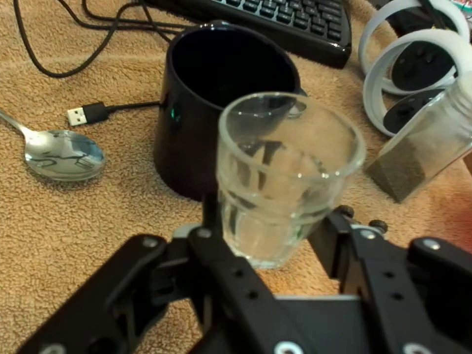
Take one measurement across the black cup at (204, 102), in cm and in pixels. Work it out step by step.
True span ≈ 11.5 cm
Opposite edges: (154, 162), (262, 35)
Apparent span = sqrt((262 - 154)^2 + (162 - 35)^2) = 167 px
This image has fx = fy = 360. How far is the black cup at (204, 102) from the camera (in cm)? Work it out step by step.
Distance from the camera = focal length * true span / apparent span = 360 * 11.5 / 167 = 24.8 cm
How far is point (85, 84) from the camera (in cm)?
30.6
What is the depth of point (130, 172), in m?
0.268
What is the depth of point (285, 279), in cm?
24.3
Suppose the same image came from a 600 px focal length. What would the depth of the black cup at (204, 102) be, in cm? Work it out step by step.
Distance from the camera = focal length * true span / apparent span = 600 * 11.5 / 167 = 41.3 cm
